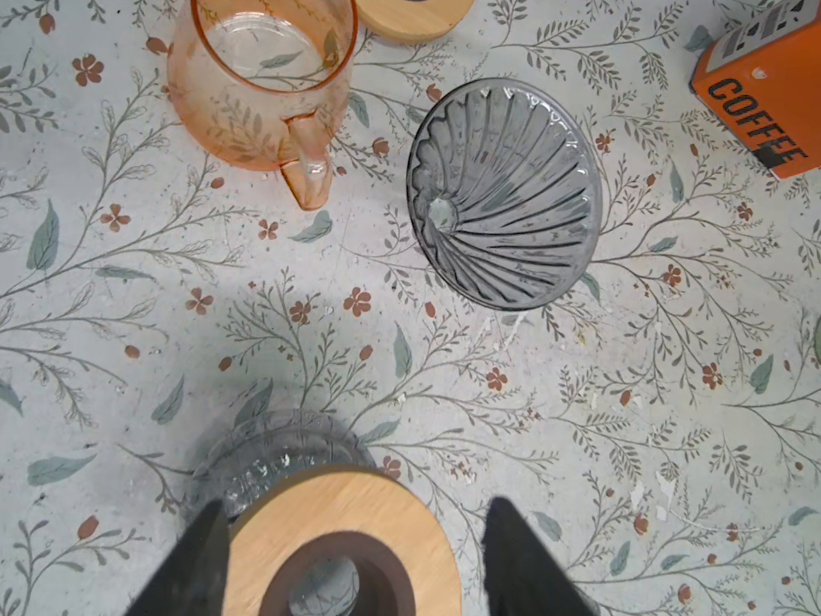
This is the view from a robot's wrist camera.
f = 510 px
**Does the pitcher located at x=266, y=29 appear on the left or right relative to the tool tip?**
Left.

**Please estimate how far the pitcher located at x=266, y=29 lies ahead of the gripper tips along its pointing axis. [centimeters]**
Approx. 27.5 cm.

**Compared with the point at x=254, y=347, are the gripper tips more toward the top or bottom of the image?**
Bottom.

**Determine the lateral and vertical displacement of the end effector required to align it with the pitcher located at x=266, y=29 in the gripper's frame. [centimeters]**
Left: 5.1 cm; up: 5.7 cm.

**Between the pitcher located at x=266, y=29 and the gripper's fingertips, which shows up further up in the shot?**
The pitcher located at x=266, y=29.

